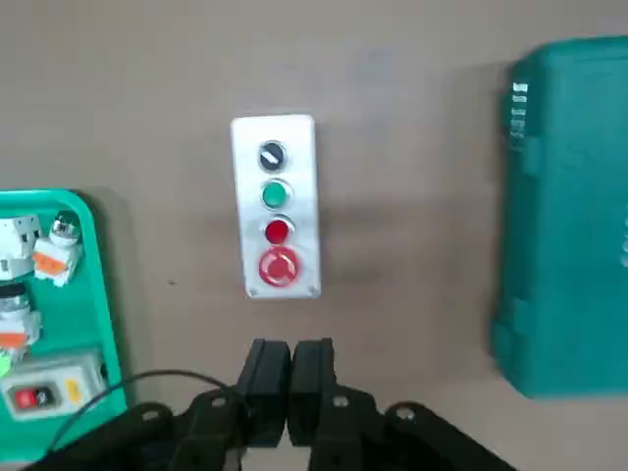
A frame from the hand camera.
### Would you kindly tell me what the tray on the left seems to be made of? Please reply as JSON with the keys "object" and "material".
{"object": "tray", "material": "plastic"}

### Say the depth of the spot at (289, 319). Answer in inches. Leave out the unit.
17.7

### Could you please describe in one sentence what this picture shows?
A black robotic gripper reaches over a plain beige-brown surface holding a metallic panel of controls, with a green tray of electrical parts on the left and a teal case on the right.

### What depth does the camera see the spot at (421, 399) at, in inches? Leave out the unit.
18.6

